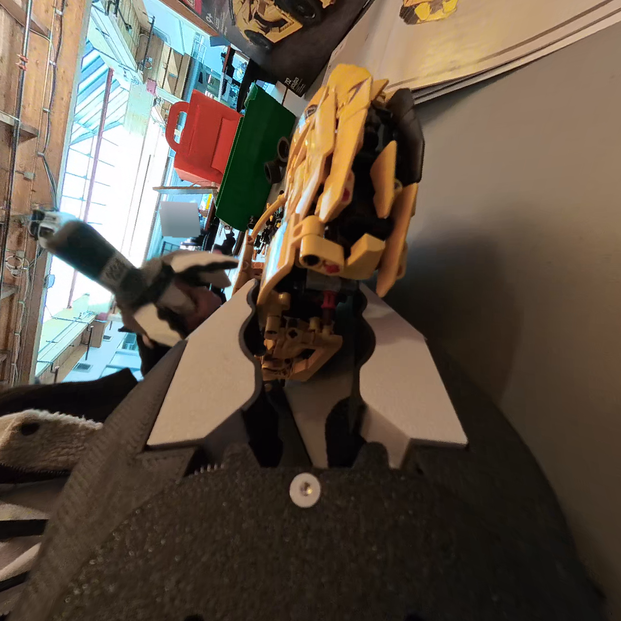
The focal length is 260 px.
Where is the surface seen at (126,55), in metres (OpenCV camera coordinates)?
(-3.385, -4.702, 4.797)

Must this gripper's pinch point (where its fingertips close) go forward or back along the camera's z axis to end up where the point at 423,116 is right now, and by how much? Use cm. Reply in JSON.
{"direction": "forward", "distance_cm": 4.7}

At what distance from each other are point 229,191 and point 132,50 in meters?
7.047

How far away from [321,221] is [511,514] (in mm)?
86

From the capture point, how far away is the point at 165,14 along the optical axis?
4.500 meters

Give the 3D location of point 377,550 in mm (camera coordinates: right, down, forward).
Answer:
(11, 39, 42)

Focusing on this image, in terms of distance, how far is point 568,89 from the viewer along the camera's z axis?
11.7cm

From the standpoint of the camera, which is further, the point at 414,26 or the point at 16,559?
the point at 16,559

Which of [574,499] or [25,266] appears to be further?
[25,266]

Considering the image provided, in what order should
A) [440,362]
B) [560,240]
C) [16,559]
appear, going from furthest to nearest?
[16,559] > [560,240] > [440,362]

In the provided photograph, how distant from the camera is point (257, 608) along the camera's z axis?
0.122ft

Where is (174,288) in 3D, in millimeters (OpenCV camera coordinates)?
(-167, -28, 320)

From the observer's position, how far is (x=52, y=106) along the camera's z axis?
150.66 inches

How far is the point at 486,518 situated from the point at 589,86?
0.555ft

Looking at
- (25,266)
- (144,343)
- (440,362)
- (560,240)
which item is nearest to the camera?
(440,362)

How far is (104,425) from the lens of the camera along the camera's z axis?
0.065 metres

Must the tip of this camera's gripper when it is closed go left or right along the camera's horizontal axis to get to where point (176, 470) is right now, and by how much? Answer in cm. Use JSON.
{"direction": "left", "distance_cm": 2.8}

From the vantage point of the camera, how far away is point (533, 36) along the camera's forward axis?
5.27 inches

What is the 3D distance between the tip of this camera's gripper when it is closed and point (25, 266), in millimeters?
6144

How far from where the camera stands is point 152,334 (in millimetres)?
268

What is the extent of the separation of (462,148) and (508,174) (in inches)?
1.70

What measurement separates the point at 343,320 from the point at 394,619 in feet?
0.599

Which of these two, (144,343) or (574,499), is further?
(144,343)

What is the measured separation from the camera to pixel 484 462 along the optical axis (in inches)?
2.27

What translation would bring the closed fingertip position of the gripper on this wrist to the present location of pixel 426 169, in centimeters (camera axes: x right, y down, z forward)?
(8.2, -8.4, 3.1)

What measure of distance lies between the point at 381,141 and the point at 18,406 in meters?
0.518

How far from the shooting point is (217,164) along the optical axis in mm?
1044
